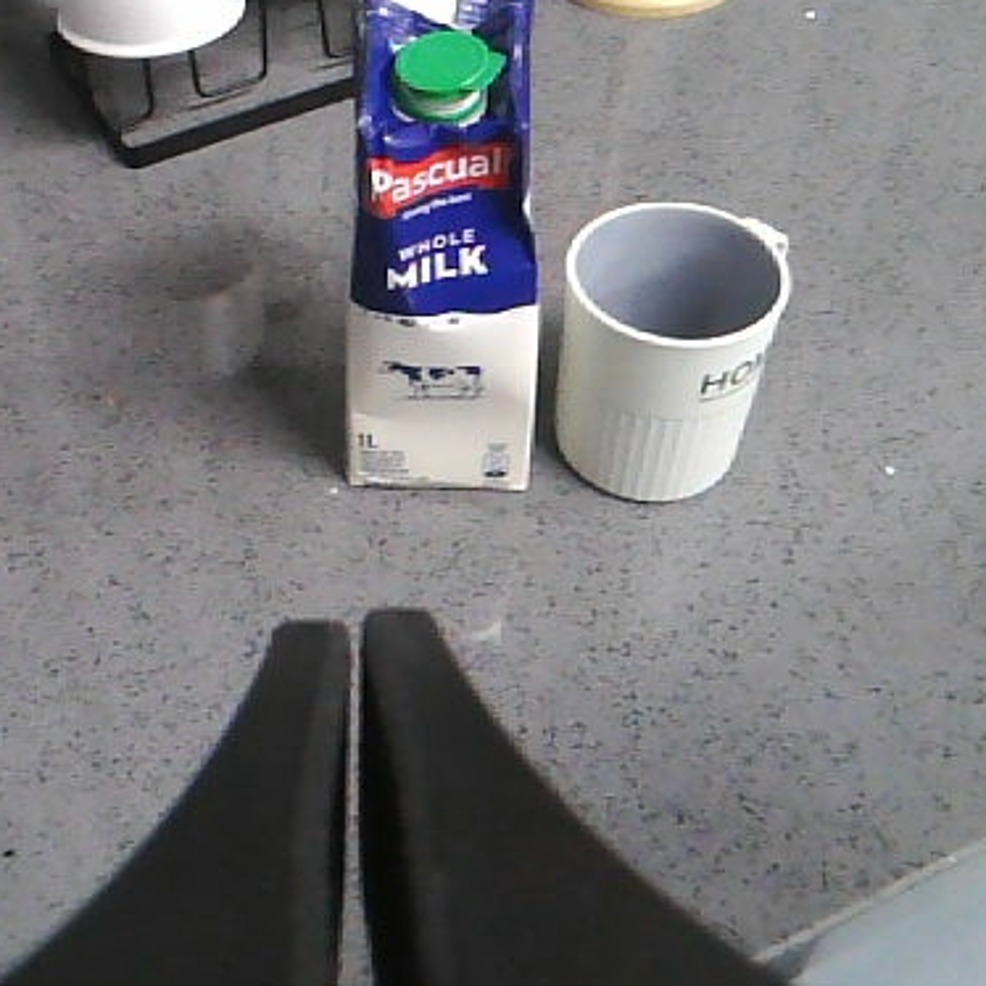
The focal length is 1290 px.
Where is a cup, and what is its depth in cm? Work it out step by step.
Location: (678, 286)
Edge pixels: (659, 499), (684, 205)
Size in pixels = √((684 − 659)² + (499 − 205)²) = 295 px
Real size ≈ 11.9 cm
Distance = focal length × real size / size in pixels = 1290 × 11.9 / 295 = 52.0 cm
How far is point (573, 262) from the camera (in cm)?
49.7
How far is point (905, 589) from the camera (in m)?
0.50
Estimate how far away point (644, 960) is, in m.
0.07
